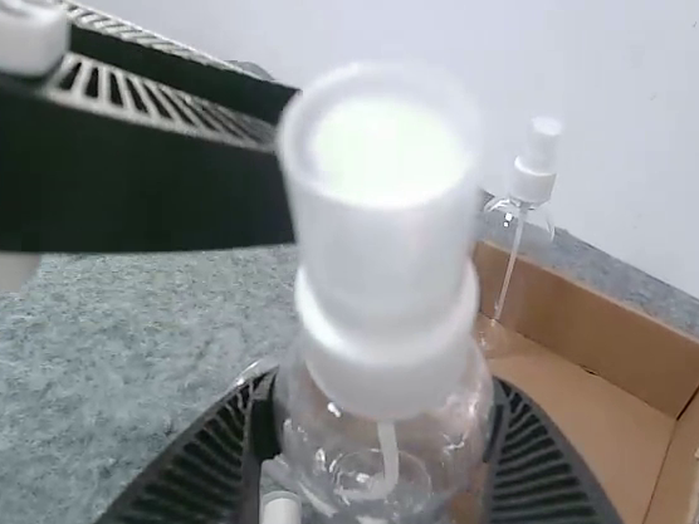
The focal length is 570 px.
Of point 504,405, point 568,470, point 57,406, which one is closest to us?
point 568,470

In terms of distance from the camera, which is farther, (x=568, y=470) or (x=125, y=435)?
(x=125, y=435)

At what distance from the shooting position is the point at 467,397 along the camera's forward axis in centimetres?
10.9

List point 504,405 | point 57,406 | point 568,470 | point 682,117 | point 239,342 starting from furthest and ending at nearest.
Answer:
point 682,117
point 239,342
point 57,406
point 504,405
point 568,470

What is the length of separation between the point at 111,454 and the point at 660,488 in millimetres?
256

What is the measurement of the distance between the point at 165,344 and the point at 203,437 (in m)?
0.231

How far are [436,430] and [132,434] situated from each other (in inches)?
8.08

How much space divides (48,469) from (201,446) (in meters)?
0.192

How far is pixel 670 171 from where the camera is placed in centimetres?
42.5

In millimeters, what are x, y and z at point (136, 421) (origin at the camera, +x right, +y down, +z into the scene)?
(-101, 76, 274)

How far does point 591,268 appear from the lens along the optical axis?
1.479 ft

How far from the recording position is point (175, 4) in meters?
0.789

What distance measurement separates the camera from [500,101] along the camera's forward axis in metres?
0.505

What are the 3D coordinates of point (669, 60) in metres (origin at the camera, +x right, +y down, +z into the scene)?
(0.231, -0.145, 0.404)

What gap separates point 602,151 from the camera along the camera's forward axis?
456mm

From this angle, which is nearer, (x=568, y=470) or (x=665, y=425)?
(x=568, y=470)

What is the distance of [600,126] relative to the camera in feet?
1.479

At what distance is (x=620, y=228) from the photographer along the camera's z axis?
464 mm

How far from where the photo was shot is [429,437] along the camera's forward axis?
0.108 metres

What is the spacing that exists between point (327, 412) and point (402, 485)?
0.83 inches

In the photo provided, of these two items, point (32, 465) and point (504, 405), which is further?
point (32, 465)

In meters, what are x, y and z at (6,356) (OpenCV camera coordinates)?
(-0.175, 0.048, 0.298)

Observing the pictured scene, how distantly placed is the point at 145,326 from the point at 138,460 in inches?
3.56
